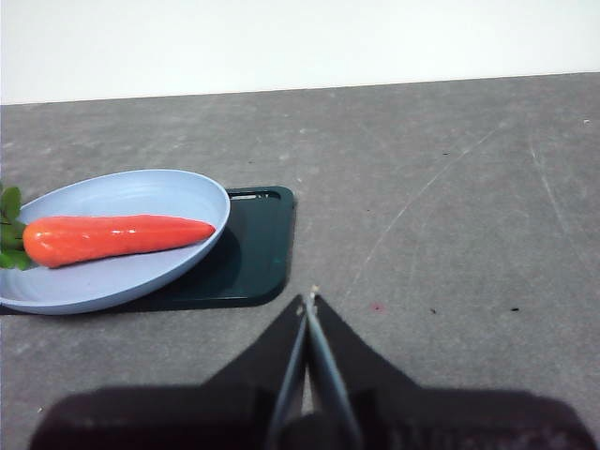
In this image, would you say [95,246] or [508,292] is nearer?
[508,292]

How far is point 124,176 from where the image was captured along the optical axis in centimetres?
42.3

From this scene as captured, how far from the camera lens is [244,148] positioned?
21.07 inches

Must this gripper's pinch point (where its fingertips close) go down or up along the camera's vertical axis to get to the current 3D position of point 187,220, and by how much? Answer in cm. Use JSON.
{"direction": "up", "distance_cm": 3.2}

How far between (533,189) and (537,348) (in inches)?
7.73

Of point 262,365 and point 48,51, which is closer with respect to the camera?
point 262,365

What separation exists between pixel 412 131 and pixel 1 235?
44.5 cm

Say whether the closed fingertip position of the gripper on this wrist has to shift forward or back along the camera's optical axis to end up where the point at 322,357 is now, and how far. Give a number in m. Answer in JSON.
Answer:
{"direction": "back", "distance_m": 0.027}

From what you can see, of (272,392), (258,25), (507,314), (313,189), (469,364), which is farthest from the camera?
(258,25)

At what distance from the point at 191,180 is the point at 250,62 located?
0.385 metres

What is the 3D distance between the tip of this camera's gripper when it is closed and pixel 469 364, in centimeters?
16.4

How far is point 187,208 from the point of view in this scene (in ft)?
1.288

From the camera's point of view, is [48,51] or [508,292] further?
[48,51]

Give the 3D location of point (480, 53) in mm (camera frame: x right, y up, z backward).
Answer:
(279, 274, -686)

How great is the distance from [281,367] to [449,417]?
0.130 feet

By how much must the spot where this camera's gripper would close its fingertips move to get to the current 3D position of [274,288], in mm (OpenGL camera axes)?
(-25, -17, -181)

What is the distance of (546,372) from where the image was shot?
0.783ft

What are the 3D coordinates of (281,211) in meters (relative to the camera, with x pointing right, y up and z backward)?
(-0.024, 0.011, -0.391)

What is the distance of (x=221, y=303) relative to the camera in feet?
0.990

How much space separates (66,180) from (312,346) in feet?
1.588

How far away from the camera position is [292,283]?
318mm

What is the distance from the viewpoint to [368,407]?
0.062m

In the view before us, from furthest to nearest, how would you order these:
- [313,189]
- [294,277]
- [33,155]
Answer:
[33,155] → [313,189] → [294,277]

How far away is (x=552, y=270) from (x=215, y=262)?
0.253 metres

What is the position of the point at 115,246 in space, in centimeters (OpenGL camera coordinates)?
(-14.9, -1.7, -33.0)

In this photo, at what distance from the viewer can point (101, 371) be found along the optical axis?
264 millimetres

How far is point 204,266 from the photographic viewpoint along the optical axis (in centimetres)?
33.5
